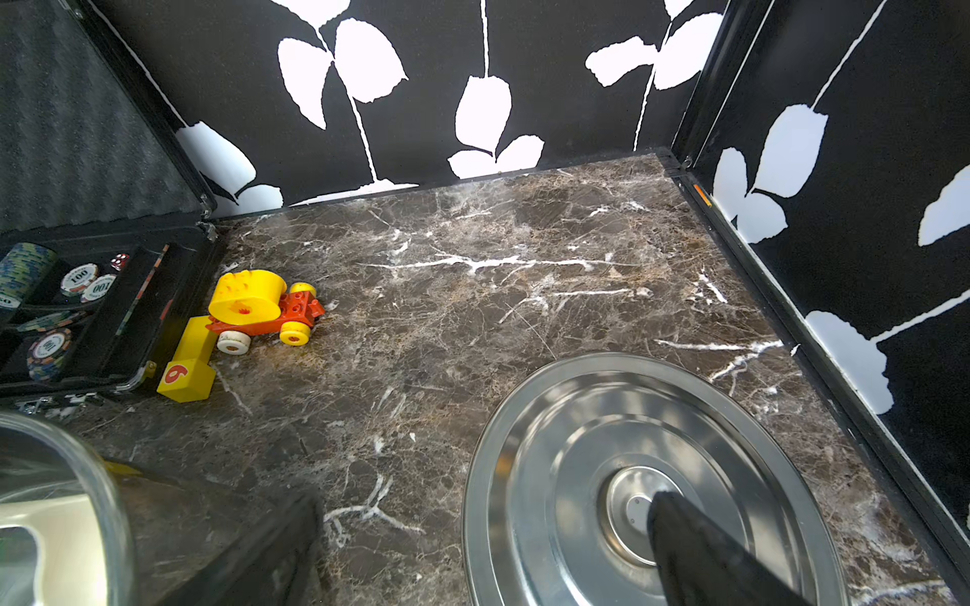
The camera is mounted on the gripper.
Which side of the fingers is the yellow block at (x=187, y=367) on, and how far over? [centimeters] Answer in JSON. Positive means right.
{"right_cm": -28.3}

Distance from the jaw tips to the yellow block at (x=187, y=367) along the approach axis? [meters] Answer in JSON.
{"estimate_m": 0.203}

